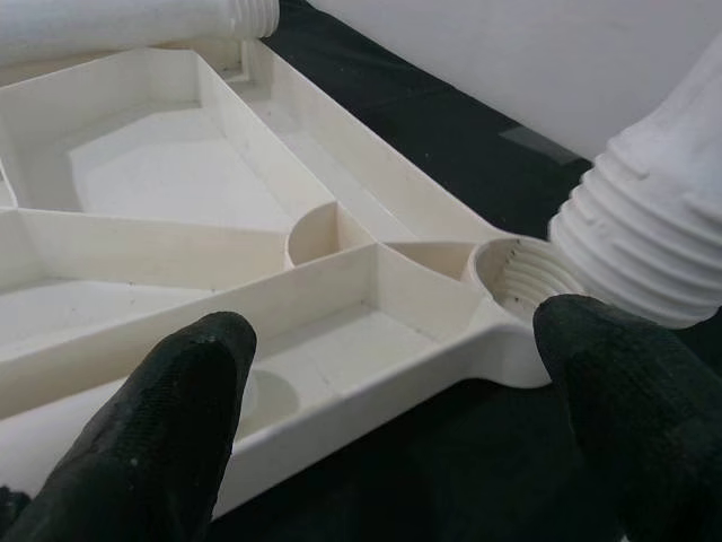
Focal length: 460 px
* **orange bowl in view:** No.
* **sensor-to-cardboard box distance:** Not in view.
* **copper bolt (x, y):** Not in the image.
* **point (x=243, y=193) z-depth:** 28.4 cm.
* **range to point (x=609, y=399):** 7.1 cm.
